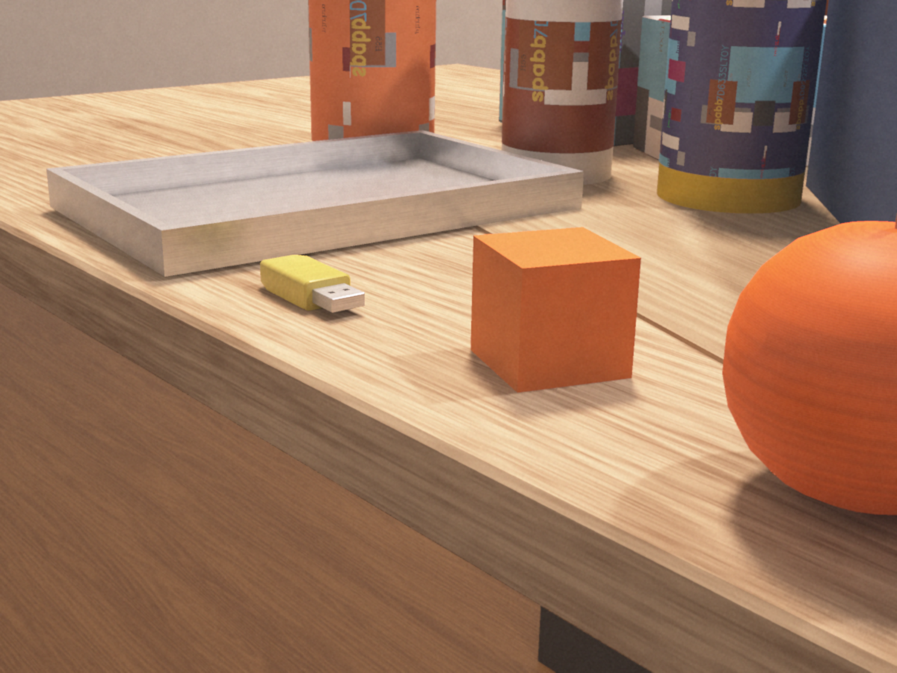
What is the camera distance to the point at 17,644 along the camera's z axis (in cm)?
138.5

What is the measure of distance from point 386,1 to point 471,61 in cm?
332.7

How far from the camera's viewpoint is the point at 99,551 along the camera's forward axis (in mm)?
1593

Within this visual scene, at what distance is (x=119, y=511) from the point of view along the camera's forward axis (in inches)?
66.99

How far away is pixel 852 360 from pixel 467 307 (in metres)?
0.171

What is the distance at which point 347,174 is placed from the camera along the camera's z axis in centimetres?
53.2

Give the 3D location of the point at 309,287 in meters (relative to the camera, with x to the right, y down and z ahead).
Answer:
(-0.043, -0.015, 0.353)

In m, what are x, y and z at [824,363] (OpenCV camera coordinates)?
(0.069, 0.005, 0.209)

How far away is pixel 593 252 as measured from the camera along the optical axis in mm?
300

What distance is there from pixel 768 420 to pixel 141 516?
1579 millimetres

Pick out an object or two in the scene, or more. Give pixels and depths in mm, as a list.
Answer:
- tray [303, 185]: 507 mm
- USB stick [309, 283]: 353 mm

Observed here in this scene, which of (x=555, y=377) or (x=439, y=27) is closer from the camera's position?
(x=555, y=377)

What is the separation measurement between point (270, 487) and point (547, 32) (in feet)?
4.480

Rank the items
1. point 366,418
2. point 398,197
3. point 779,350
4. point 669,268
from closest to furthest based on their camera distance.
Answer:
point 779,350, point 366,418, point 669,268, point 398,197

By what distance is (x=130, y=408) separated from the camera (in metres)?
2.065

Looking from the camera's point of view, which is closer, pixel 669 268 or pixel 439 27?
pixel 669 268

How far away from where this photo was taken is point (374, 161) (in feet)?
1.829

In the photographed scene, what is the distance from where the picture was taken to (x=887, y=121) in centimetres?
41.0
